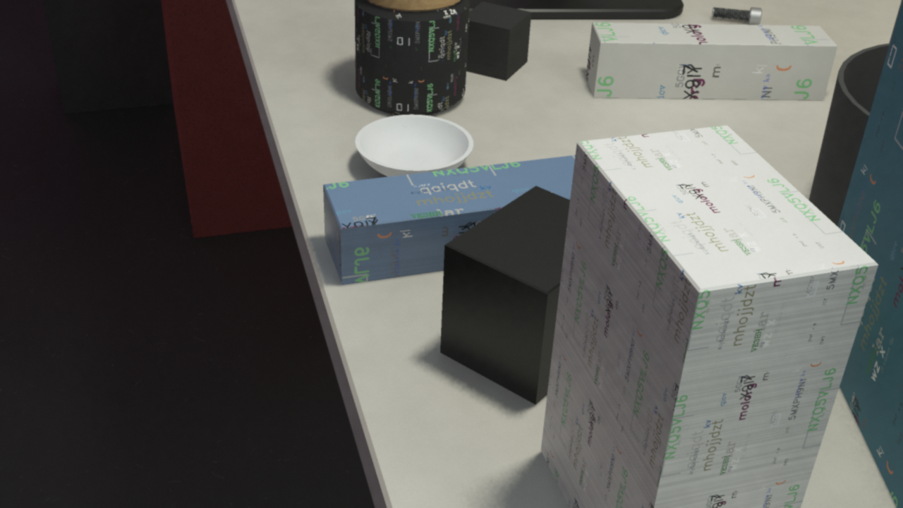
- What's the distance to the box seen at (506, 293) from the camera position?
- Somewhere near 498 millimetres.
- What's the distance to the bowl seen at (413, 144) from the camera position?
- Somewhere near 727 millimetres.
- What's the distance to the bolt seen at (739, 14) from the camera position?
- Somewhere near 944 millimetres.
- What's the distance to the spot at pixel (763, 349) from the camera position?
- Somewhere near 347 millimetres.
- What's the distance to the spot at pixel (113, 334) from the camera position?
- Somewhere near 1977 millimetres.
